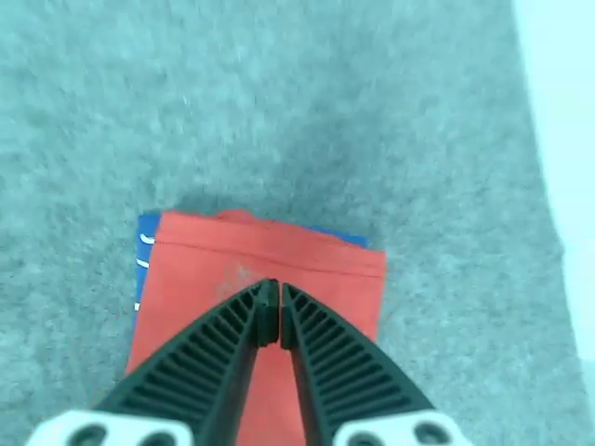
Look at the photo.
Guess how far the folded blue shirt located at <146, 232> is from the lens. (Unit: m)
0.243 meters
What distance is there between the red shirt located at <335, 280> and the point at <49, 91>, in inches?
8.0 inches
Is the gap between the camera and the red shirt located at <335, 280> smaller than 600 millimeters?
yes
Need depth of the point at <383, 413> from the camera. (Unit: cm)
8.1 centimeters
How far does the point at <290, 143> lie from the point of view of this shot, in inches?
11.5 inches
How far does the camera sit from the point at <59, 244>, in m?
0.246 meters
